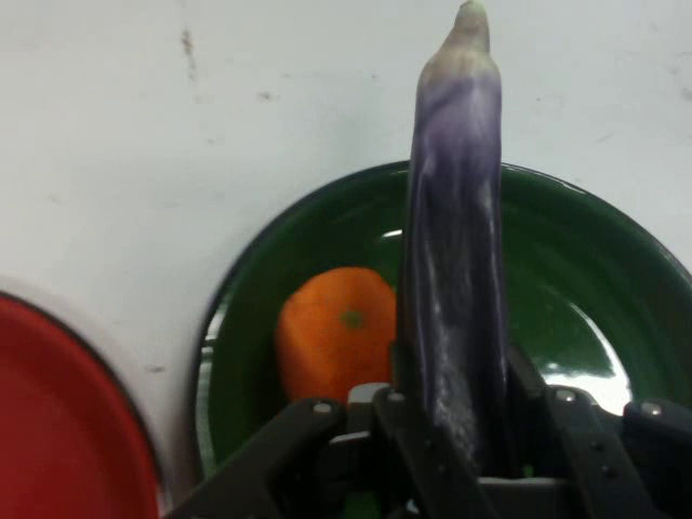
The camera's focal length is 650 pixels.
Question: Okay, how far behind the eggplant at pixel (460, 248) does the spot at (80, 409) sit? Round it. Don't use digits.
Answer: four inches

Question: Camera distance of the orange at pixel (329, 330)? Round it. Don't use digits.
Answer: ten inches

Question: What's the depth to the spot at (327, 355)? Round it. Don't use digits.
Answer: ten inches

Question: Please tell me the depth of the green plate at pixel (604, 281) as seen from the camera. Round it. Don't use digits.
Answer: twelve inches

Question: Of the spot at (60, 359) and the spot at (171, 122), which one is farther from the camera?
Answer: the spot at (171, 122)

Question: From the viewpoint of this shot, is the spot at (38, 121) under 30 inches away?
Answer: yes

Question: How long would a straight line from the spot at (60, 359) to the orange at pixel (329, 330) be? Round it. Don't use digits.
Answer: four inches

